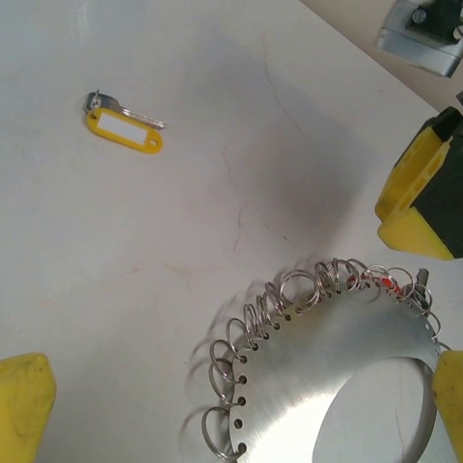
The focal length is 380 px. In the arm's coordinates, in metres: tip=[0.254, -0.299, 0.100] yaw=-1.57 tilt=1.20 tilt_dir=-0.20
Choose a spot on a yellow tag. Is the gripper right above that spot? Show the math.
Yellow tag: pixel (113, 125)
Spot straight below the gripper: (149, 440)
Error right in the image ≈ -0.052 m
Error up in the image ≈ 0.170 m
Image right, in the arm's axes = (cos(yaw), sin(yaw)) = (cos(-1.57), sin(-1.57)) = (0.001, -1.000)
Image up, in the arm's axes = (-sin(yaw), cos(yaw)) = (1.000, 0.001)
Move = error right × image right + error up × image up = -0.052 × (0.001, -1.000) + 0.170 × (1.000, 0.001) = (0.170, 0.052) m
Goal = tip + move = (0.254, -0.299) + (0.170, 0.052) = (0.424, -0.247) m
Length of the move = √(0.170² + 0.052²) = 0.178 m
Lined up (within 0.02 m)? 0.178 ≥ 0.02, so no
